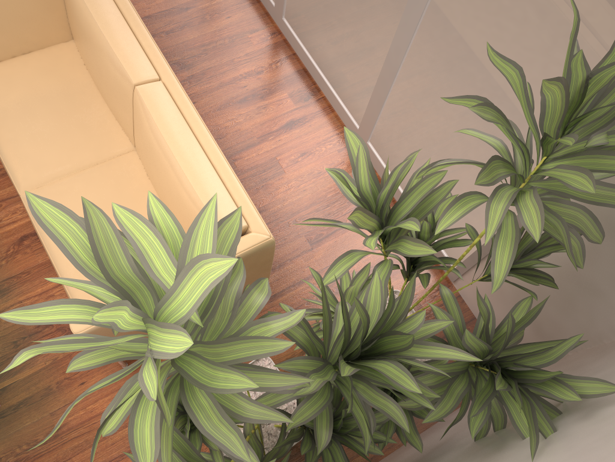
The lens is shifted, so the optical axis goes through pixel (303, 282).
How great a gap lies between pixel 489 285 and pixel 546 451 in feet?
5.01

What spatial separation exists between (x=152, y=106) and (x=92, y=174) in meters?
0.55

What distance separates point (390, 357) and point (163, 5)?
3.06m

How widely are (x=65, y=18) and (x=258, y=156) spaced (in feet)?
4.01

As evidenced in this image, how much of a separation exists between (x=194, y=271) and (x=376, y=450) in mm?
1424

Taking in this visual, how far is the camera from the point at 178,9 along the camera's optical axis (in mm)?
3478

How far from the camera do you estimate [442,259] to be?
82.3 inches

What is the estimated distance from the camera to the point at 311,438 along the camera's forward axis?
2.10 meters

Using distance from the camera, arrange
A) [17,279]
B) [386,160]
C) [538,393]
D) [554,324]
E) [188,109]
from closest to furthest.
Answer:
[538,393], [188,109], [554,324], [17,279], [386,160]

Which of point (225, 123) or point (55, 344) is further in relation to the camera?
point (225, 123)

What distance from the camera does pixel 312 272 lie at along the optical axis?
2.26 metres

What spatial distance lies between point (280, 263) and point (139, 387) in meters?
1.92

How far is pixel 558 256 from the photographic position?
7.39 feet

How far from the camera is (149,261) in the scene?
106 cm

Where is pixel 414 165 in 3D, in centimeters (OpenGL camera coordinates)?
(60, 63, -288)

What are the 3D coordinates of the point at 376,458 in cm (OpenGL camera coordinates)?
(37, -91, -274)

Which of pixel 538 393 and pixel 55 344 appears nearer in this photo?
pixel 55 344

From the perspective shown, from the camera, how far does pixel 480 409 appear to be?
1.50m

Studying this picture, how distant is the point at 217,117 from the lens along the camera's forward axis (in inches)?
128

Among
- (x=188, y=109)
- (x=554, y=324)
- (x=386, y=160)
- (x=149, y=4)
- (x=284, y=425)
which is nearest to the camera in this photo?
(x=284, y=425)

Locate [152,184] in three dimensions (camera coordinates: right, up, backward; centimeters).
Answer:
(-74, 48, -260)

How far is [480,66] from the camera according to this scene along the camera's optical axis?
2.13m

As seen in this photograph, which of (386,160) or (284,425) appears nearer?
(284,425)
